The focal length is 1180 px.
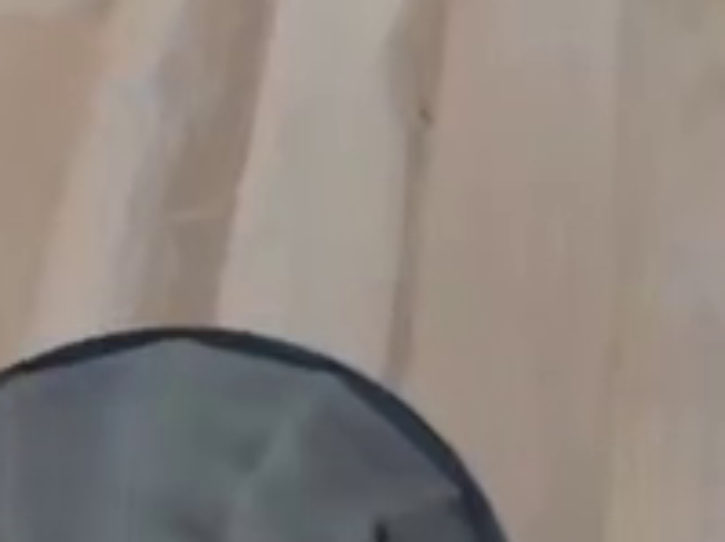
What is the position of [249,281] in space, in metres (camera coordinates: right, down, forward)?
(-0.028, 0.003, 0.292)

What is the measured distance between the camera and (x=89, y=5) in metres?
0.347

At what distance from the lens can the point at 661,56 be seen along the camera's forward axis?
31.8cm

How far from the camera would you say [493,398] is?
0.883 ft

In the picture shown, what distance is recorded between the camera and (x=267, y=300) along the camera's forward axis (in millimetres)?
289

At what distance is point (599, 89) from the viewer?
314 mm

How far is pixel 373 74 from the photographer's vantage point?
0.323 metres

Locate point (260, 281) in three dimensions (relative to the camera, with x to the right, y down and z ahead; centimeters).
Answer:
(-2.5, 0.3, 29.2)

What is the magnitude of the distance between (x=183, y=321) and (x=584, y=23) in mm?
135

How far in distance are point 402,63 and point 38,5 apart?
108mm

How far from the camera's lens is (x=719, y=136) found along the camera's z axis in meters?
0.303

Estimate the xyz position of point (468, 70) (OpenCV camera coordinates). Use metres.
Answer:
(0.028, -0.052, 0.321)

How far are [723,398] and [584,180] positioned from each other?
6.7 centimetres

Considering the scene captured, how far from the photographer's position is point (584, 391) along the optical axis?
0.880 feet

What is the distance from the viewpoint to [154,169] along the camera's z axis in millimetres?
314

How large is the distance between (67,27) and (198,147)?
0.197 feet
